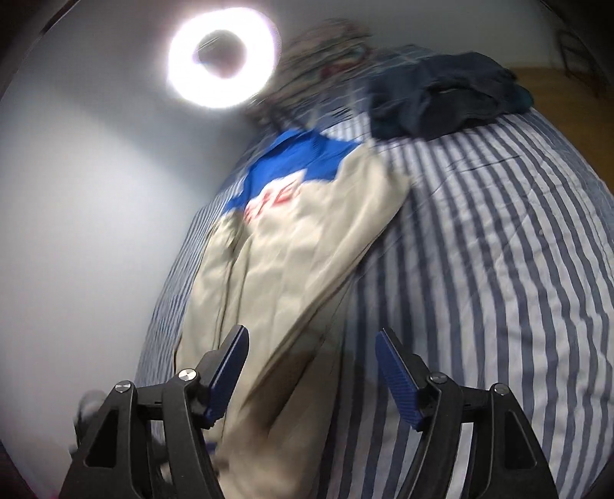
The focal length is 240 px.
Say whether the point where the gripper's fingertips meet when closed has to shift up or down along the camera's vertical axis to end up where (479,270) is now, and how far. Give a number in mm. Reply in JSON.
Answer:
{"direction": "up", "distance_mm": 32}

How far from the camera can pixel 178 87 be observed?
18.70 inches

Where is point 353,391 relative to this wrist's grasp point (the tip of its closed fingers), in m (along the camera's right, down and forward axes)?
(0.048, 0.088, 0.080)

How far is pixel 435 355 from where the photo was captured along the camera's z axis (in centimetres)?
18.1

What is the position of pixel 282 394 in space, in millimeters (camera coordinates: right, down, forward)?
(-24, 145, 240)

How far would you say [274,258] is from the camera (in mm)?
390

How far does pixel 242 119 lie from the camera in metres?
1.18

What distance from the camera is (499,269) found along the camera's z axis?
7.03 inches

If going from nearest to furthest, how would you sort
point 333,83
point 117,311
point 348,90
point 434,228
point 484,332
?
point 484,332, point 434,228, point 117,311, point 348,90, point 333,83

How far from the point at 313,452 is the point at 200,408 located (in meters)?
0.19

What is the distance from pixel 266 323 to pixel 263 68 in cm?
62.7

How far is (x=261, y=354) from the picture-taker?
301 millimetres

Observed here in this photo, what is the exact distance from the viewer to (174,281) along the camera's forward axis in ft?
2.22

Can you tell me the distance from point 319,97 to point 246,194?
726 mm

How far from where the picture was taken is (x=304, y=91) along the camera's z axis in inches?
39.85

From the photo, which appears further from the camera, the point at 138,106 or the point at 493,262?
the point at 138,106

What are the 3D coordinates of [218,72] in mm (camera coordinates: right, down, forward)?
(-242, -552, 475)

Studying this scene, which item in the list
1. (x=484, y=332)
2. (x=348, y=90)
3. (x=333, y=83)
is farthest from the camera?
(x=333, y=83)

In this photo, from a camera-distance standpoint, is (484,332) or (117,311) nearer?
(484,332)

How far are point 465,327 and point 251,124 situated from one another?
58.01 inches

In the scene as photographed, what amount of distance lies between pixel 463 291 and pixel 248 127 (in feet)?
4.63

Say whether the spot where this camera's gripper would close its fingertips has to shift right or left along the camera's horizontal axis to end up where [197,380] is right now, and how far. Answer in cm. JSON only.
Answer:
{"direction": "left", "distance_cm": 4.0}

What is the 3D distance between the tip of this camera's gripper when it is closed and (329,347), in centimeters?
13.1

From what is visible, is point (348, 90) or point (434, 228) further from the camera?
point (348, 90)

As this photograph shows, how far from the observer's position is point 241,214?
47.7cm

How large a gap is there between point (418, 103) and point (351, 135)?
19.0cm

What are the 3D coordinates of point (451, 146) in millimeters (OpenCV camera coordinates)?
(231, -188, 284)
